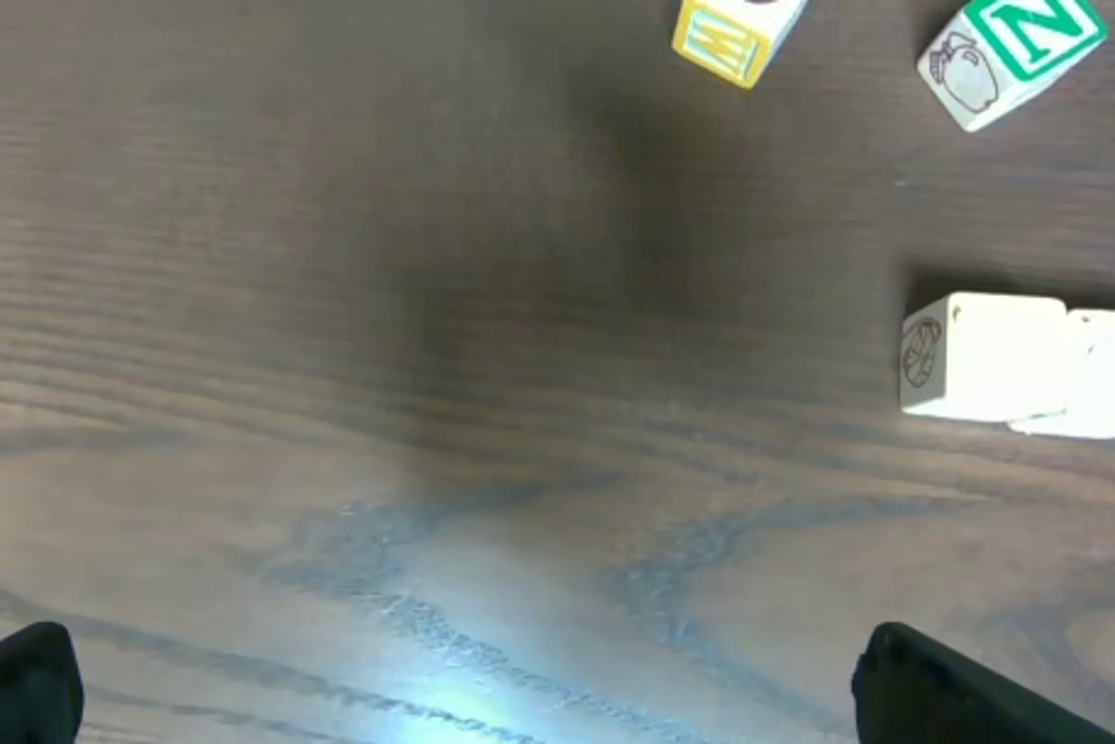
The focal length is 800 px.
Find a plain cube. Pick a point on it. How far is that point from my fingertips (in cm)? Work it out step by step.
Where the fingertips would meet: at (451, 672), depth ≈ 9.5 cm
Plain cube: at (986, 342), depth ≈ 20.9 cm
Ahead = object depth - fingertip depth = 20.9 - 9.5 = 11.4 cm
Right of the fingertips ≈ 14.1 cm
Down from the fingertips ≈ -4.7 cm
Straight-line distance = √(ahead² + right² + down²) = √(11.4² + 14.1² + (-4.7)²) = 18.7 cm
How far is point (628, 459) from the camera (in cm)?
24.5
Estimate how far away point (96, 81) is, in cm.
28.6
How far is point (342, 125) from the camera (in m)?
0.27
